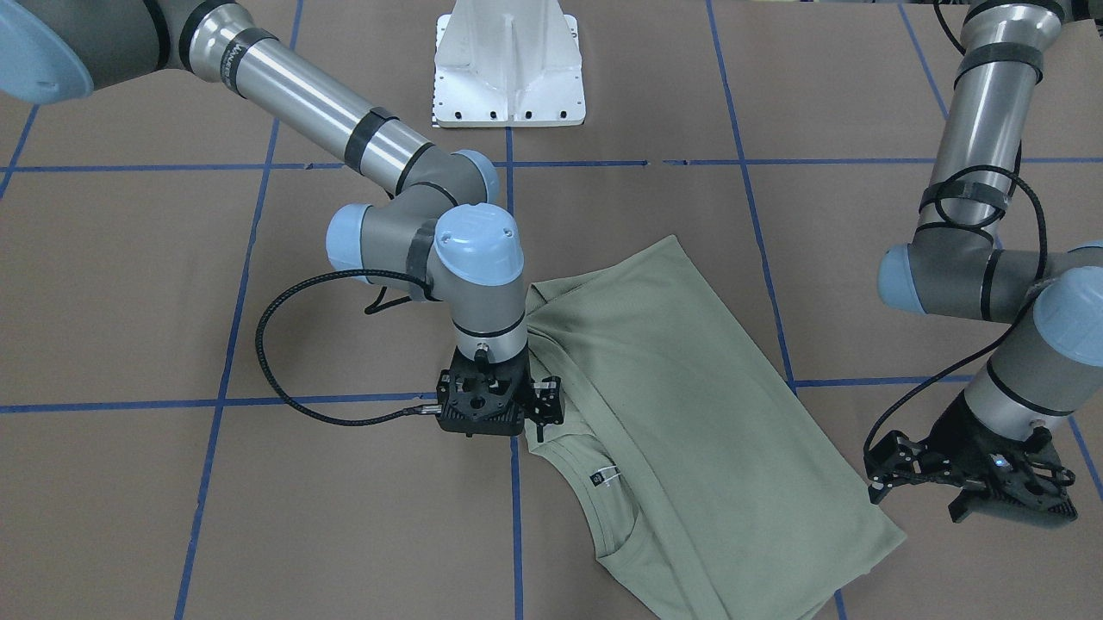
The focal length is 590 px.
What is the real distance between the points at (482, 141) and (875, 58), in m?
0.770
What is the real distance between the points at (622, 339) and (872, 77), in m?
0.744
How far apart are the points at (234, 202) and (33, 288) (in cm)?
30.0
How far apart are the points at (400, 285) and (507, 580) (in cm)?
40.0
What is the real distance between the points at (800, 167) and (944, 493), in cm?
55.1
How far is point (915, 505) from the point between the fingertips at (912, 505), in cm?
14.2
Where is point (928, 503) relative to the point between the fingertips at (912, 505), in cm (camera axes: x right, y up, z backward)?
9.1, -3.4, -11.7
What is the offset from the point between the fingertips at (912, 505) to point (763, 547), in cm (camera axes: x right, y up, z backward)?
-14.4, -7.6, -7.5
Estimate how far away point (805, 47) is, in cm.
114.5
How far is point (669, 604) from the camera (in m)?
0.726
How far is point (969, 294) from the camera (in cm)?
59.9
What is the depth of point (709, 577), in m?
0.739
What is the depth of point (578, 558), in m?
0.750
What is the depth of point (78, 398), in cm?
80.9
